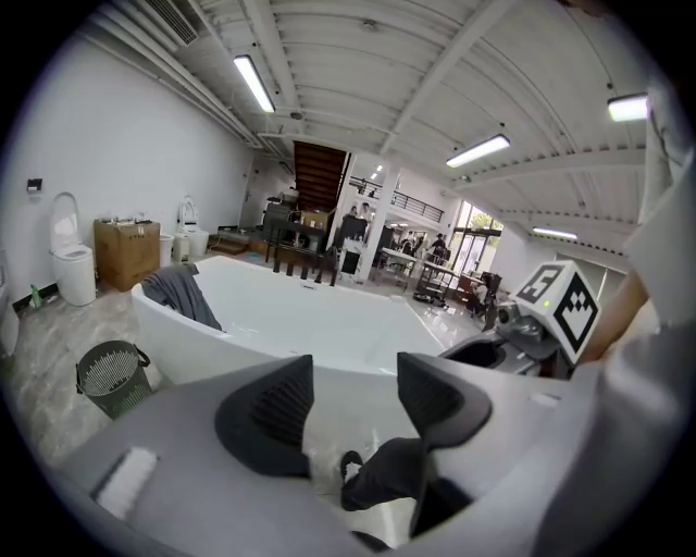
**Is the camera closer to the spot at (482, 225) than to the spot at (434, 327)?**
no

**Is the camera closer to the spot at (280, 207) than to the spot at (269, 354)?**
no

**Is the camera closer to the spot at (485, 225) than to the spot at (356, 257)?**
no

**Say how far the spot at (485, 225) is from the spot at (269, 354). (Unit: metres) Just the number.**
7.18

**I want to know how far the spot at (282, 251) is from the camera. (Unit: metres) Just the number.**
3.26

